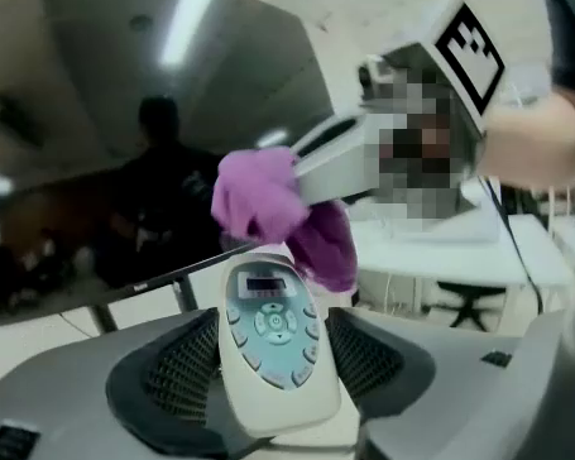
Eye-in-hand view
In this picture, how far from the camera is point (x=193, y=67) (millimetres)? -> 273 millimetres
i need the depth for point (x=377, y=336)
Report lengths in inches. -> 2.9 inches
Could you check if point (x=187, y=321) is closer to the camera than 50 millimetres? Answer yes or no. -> no
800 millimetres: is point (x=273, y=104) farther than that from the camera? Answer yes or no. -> no
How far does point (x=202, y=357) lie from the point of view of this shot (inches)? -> 3.5 inches
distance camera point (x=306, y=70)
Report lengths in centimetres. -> 47.6 centimetres
